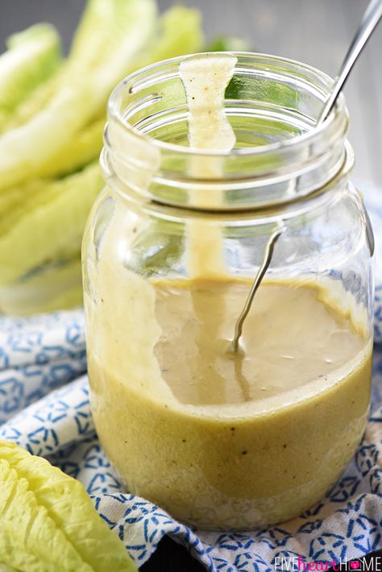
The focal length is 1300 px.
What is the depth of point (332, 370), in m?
0.39
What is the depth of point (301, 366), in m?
0.38
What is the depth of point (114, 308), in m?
0.39
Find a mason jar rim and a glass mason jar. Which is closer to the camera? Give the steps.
Mason jar rim: at (246, 160), depth: about 34.9 cm
Glass mason jar: at (201, 292), depth: about 40.0 cm
Depths: 34.9 < 40.0
Closer to the camera: mason jar rim
